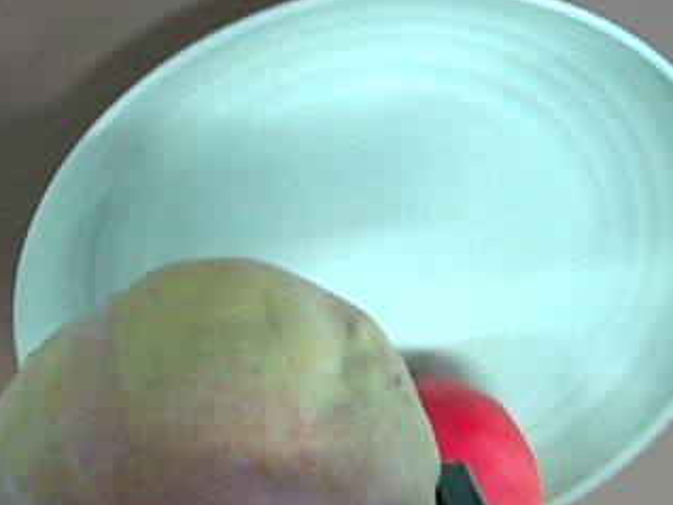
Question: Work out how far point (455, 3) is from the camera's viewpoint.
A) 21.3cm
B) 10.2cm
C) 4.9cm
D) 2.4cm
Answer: A) 21.3cm

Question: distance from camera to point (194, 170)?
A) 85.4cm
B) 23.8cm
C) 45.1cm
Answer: B) 23.8cm

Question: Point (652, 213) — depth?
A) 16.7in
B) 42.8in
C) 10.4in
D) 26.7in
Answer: C) 10.4in

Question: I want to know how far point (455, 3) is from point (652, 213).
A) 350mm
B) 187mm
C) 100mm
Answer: C) 100mm

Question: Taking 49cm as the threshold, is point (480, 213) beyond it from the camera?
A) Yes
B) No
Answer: B) No

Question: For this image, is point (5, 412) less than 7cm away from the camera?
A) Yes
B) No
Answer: B) No

